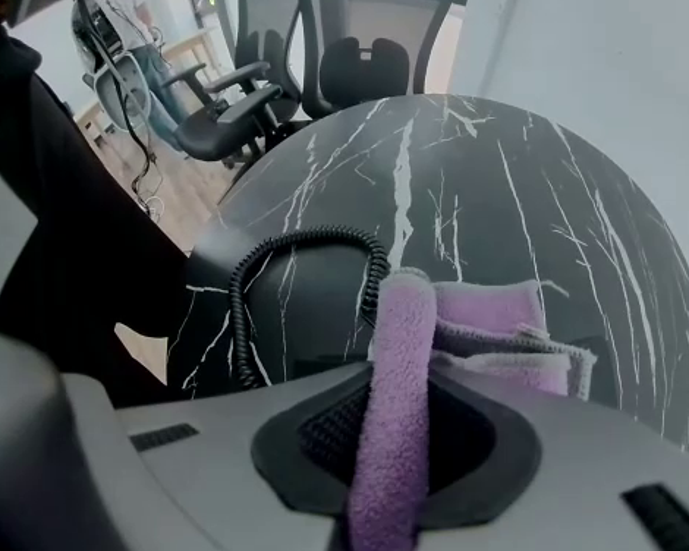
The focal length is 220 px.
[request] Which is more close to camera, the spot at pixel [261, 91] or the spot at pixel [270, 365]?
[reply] The spot at pixel [270, 365].
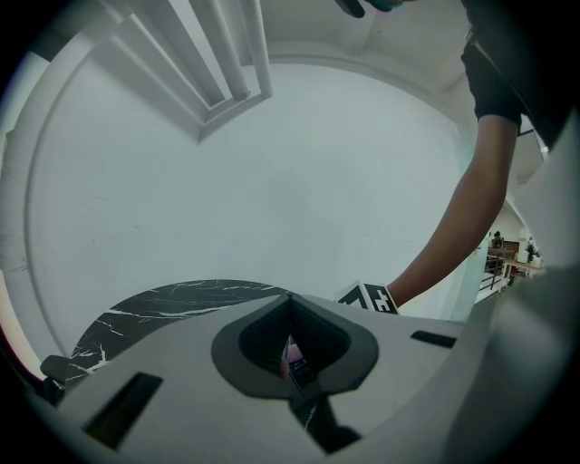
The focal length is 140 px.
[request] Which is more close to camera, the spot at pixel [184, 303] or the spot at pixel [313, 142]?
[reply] The spot at pixel [184, 303].
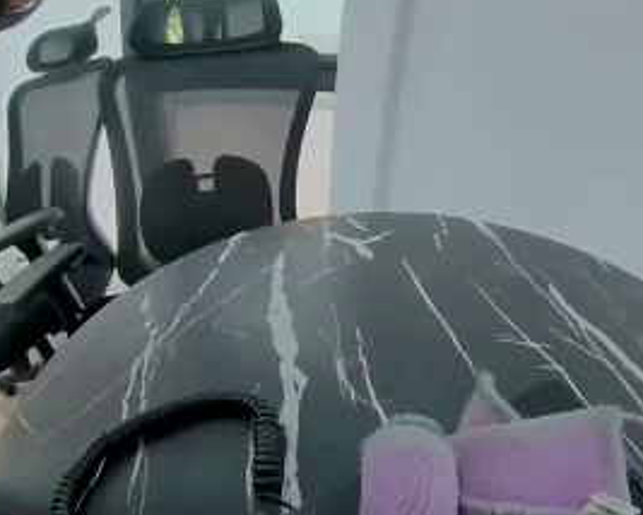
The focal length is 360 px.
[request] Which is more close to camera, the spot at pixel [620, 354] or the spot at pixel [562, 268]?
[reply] The spot at pixel [620, 354].
